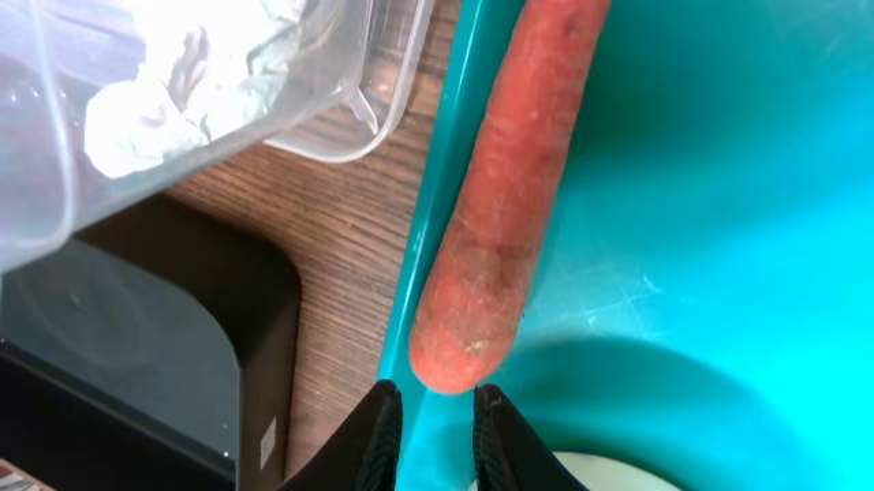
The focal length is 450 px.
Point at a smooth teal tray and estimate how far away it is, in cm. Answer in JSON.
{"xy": [710, 246], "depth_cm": 11.1}
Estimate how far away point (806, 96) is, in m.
0.092
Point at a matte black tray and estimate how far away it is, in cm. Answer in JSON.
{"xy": [138, 343], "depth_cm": 22.1}
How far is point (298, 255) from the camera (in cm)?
16.4
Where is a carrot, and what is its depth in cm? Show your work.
Pixel: (499, 205)
Opposite edges: (465, 177), (552, 206)
Apparent size = sqrt((552 - 465)^2 + (206 - 177)^2) = 92 px
Actual size ≈ 2.2 cm
Depth = focal length * actual size / apparent size = 450 * 2.2 / 92 = 10.8 cm
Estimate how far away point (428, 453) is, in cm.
18.1
